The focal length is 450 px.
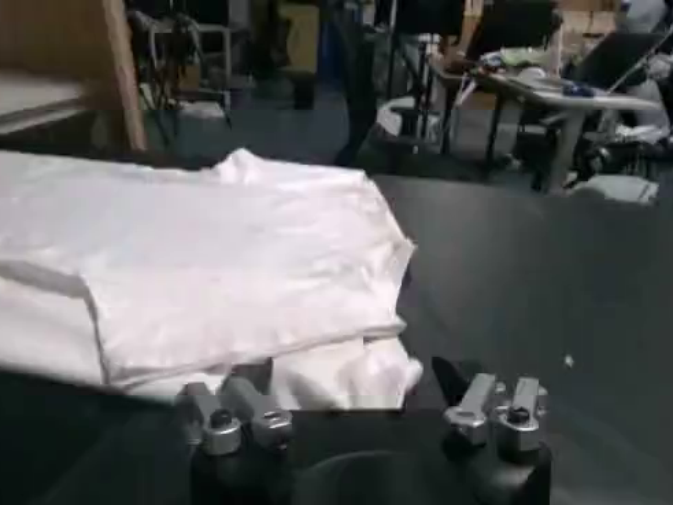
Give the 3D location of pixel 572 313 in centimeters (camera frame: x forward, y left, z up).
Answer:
(32.8, -17.4, -4.5)

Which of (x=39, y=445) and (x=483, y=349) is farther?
(x=483, y=349)

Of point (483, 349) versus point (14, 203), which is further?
point (14, 203)

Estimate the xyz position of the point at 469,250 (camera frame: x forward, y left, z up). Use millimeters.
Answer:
(411, -122, 2)

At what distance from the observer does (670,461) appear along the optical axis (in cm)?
21.7

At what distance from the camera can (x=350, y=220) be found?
441mm

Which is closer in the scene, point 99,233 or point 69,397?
point 69,397

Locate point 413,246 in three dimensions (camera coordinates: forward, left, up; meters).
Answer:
(0.406, -0.069, 0.005)

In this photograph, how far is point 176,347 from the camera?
0.835 feet

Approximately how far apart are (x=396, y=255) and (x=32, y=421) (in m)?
0.278

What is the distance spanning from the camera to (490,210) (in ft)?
1.640

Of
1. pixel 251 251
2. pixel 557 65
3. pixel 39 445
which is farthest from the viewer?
pixel 557 65

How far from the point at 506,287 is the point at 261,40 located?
7059 mm

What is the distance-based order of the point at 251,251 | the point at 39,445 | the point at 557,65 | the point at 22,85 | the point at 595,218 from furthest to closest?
the point at 557,65, the point at 22,85, the point at 595,218, the point at 251,251, the point at 39,445

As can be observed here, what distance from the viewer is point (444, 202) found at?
0.520 meters

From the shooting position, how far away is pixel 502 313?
324 millimetres

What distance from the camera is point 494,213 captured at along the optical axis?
1.628 feet

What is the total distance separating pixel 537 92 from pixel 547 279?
139.0 cm

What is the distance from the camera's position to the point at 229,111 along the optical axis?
4.854 meters

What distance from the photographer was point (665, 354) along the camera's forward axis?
0.289 m

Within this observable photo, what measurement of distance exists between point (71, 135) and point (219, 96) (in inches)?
163.51

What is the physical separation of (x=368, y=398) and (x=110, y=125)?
4.276 ft

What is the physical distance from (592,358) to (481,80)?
2.048 metres
